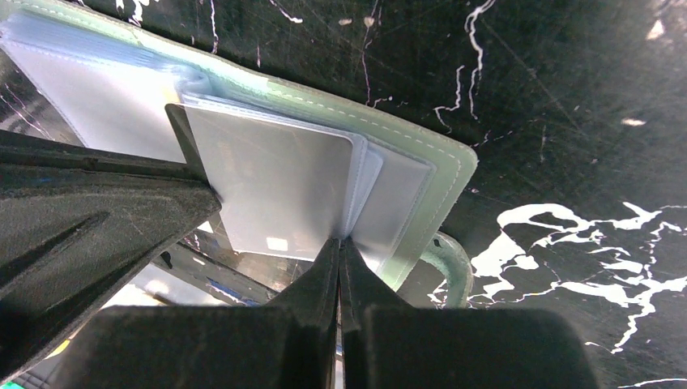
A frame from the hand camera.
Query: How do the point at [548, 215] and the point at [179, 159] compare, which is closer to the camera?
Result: point at [548, 215]
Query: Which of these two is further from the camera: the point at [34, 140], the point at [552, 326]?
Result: point at [34, 140]
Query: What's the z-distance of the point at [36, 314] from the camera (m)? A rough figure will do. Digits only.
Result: 0.11
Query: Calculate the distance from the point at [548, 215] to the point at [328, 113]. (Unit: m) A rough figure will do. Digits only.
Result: 0.06
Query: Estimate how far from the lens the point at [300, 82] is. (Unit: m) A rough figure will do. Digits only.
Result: 0.09
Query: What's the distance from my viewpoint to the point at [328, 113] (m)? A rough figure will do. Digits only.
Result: 0.09
